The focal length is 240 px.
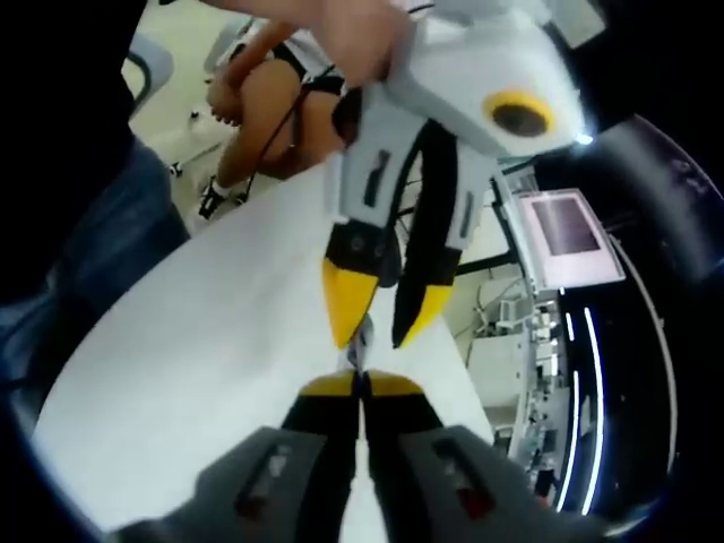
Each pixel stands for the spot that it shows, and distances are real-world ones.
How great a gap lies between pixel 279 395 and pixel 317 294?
0.100m

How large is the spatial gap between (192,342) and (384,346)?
0.212 m

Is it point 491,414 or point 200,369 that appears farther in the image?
point 491,414

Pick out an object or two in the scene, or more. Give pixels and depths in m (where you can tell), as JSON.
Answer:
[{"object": "white table", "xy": [226, 341], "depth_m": 0.148}, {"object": "monitor", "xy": [566, 232]}]

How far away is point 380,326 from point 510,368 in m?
2.608

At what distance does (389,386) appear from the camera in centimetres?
9.0

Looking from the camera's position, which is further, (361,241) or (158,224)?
(158,224)

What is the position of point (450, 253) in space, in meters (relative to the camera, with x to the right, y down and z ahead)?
(0.051, -0.009, 0.130)

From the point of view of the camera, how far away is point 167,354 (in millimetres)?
111

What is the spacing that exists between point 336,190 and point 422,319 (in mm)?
93

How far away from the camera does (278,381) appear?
0.559ft

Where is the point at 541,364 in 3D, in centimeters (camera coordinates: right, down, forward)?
(329.2, 175.7, 315.5)

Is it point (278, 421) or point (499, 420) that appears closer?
point (278, 421)

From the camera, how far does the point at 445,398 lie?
1.244 feet

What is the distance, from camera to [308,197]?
0.239 meters

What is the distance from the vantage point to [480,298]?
3207 mm

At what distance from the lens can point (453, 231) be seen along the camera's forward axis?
123 mm

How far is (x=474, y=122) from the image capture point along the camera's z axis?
73 mm
